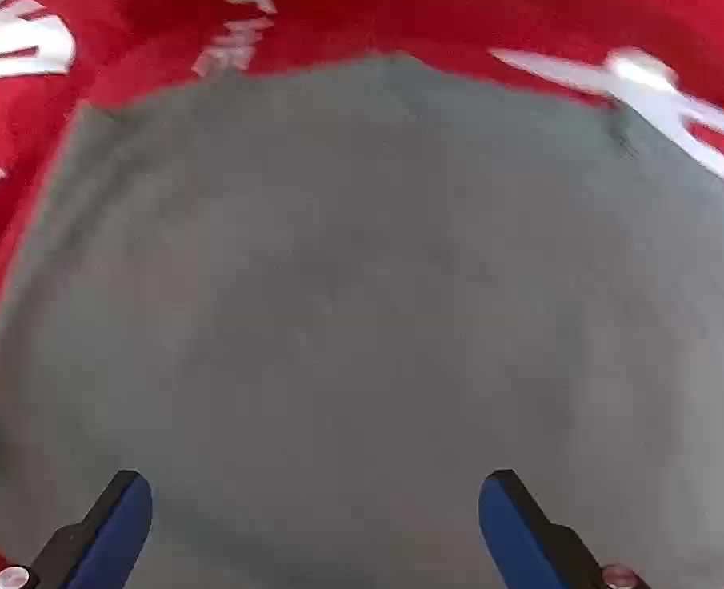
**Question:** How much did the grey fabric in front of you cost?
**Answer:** Can't tell from the photo.

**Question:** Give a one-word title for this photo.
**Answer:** Fabric

**Question:** Find the depth of the garment seen at (406, 362). In meters, please. Leave out the unit.
**Answer:** 0.179

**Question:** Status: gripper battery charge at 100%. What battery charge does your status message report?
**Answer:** 100%

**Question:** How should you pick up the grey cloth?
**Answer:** Pinch an edge of it gently and lift slowly so it doesn't snag or drag the cloth underneath.

**Question:** Let me know whether pixel (699, 383) is farther from the camera than 0.11 metres. (Y/N)
**Answer:** Y.

